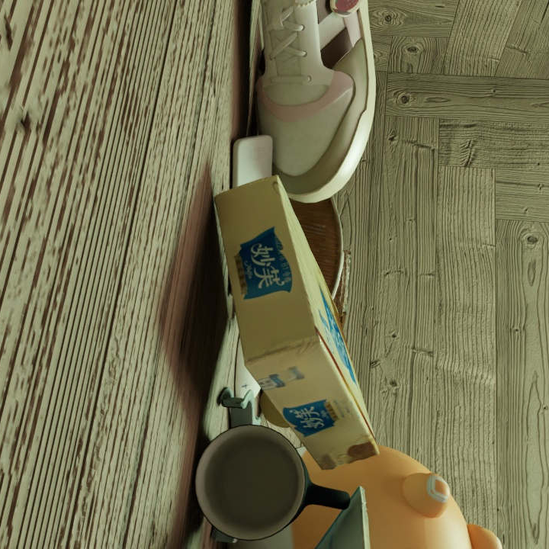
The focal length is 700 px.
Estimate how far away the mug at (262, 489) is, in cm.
57.0
